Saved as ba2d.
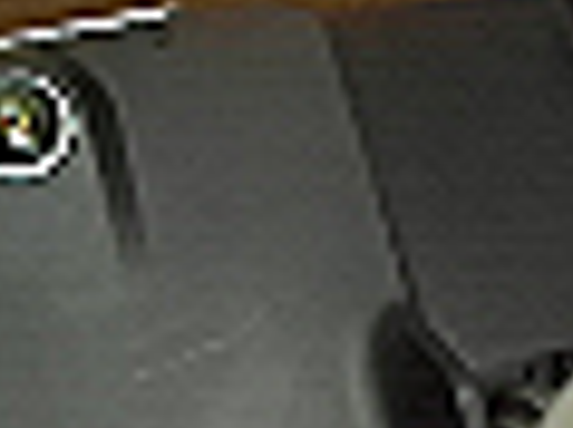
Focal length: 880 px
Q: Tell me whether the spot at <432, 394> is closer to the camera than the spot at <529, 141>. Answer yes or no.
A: yes
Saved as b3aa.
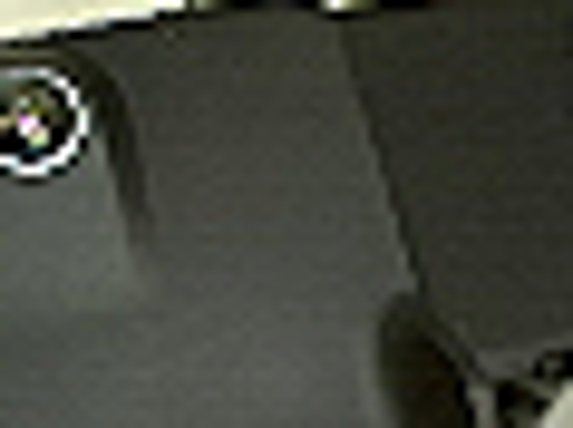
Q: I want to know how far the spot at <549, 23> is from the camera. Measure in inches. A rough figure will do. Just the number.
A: 22
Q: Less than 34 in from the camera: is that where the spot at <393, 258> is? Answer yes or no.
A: yes
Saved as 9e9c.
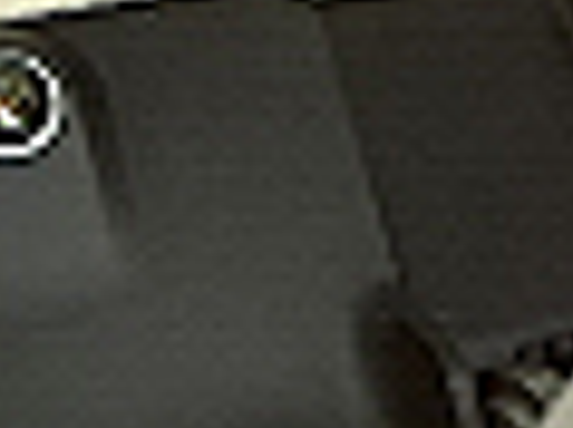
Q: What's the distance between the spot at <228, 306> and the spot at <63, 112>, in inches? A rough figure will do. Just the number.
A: 5
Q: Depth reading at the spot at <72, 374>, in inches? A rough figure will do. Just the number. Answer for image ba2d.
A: 16
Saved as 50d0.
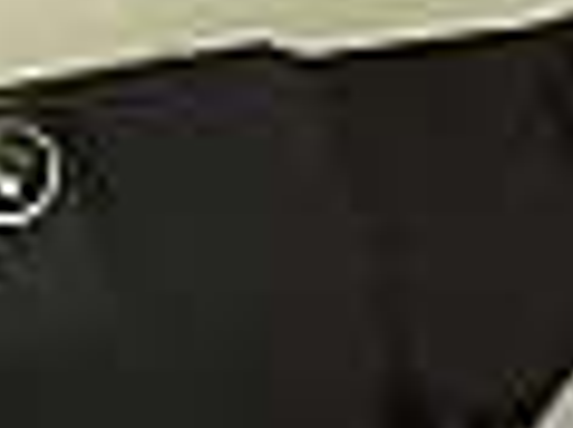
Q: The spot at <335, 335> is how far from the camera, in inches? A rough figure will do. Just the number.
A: 17
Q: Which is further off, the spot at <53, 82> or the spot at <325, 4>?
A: spot at <325, 4>
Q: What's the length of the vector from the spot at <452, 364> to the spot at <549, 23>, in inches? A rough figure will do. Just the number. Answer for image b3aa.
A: 10
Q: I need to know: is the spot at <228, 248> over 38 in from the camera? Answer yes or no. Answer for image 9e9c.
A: no
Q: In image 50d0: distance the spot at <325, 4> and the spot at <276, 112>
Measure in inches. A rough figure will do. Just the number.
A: 16
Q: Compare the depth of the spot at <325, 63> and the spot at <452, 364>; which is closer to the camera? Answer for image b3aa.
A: spot at <452, 364>
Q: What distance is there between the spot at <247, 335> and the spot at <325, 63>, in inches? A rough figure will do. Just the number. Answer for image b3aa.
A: 6
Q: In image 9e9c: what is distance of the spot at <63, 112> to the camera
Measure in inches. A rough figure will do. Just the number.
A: 18
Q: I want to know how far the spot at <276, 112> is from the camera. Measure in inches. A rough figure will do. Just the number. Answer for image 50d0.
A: 19
